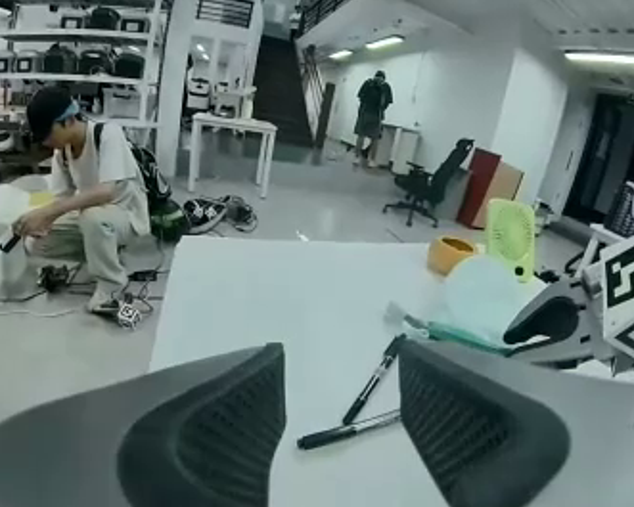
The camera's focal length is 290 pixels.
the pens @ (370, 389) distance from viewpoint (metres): 0.264
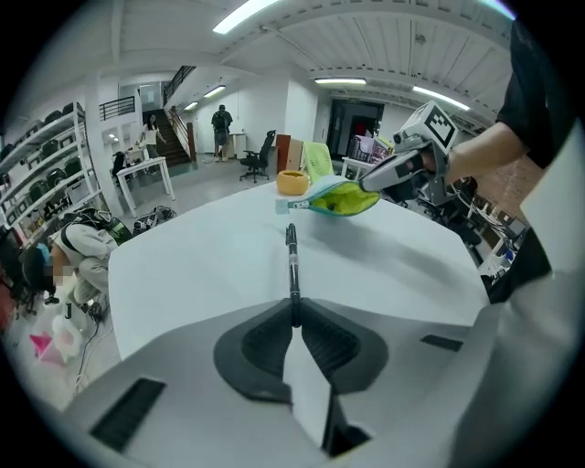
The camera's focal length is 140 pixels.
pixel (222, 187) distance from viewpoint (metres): 2.451
